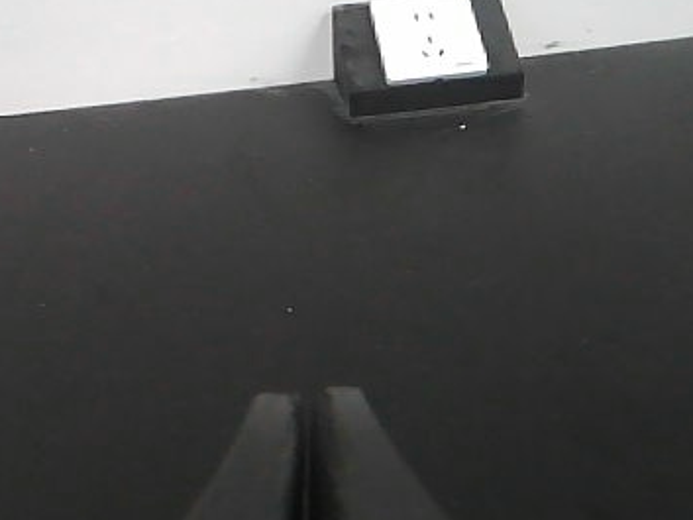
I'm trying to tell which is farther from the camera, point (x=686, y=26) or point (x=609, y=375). My answer is point (x=686, y=26).
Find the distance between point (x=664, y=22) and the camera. Approximately 35.0 in.
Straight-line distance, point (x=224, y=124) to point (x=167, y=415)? I'd say 13.8 in.
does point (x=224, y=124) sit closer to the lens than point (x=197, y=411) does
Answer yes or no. No
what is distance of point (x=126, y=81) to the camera Close to 32.6 in.
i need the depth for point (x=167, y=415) Estimated at 19.2 in.
